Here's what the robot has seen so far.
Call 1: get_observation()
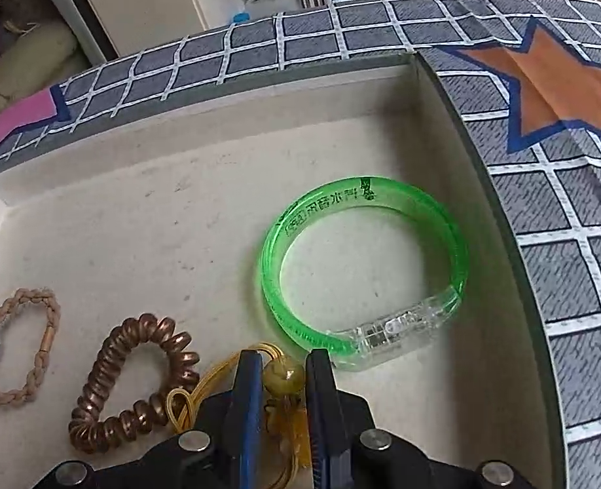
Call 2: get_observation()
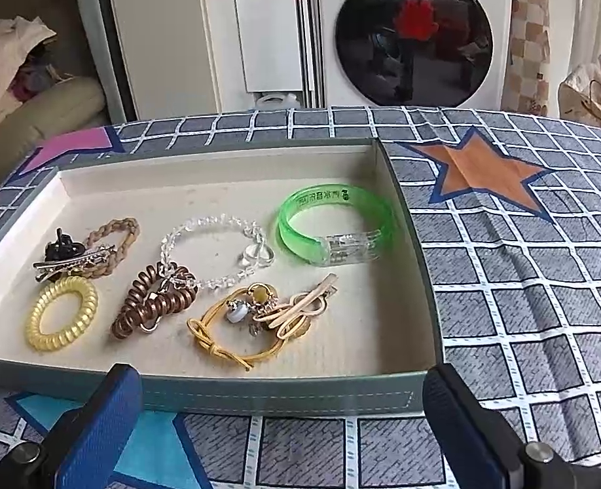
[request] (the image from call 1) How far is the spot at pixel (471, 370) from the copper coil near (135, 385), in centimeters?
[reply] 12.4 centimeters
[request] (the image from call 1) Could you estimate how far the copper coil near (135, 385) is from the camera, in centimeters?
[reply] 14.1 centimeters
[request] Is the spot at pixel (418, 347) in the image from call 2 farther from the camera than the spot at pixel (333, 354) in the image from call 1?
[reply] Yes
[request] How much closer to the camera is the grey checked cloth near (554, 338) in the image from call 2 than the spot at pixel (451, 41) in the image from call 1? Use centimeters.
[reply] 4.5 centimeters
